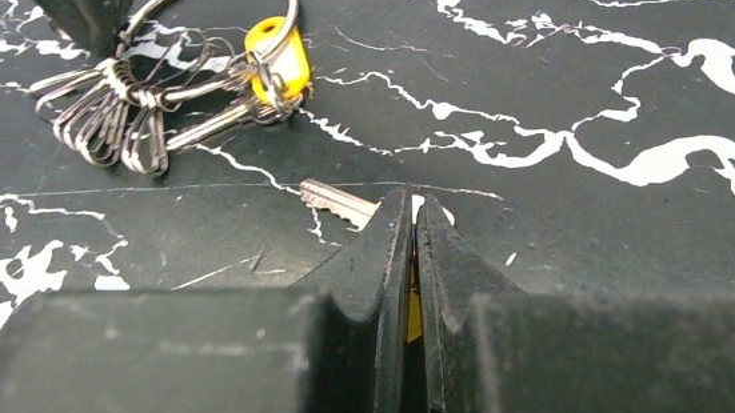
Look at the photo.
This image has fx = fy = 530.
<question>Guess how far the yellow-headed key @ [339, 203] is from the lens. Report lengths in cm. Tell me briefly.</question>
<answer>Estimated at 16.6 cm.</answer>
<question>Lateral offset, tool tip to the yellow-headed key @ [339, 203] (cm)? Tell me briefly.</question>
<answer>Probably 2.3 cm to the left.</answer>
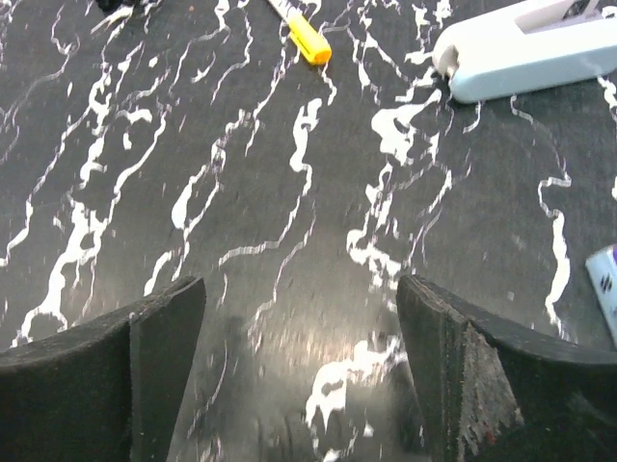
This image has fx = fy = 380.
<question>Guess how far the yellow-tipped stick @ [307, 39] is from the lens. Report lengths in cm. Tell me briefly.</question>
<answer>Estimated at 24.6 cm.</answer>
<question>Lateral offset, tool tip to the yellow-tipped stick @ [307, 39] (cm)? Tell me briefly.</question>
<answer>Probably 1.0 cm to the right.</answer>
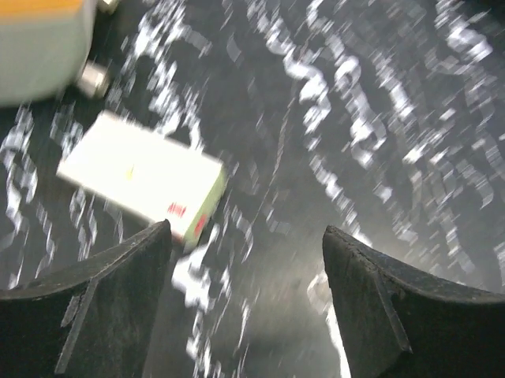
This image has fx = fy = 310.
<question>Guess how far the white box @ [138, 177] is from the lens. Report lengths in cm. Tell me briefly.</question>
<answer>Estimated at 22.3 cm.</answer>
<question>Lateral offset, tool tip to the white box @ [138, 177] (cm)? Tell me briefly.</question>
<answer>Probably 7.7 cm to the left.</answer>
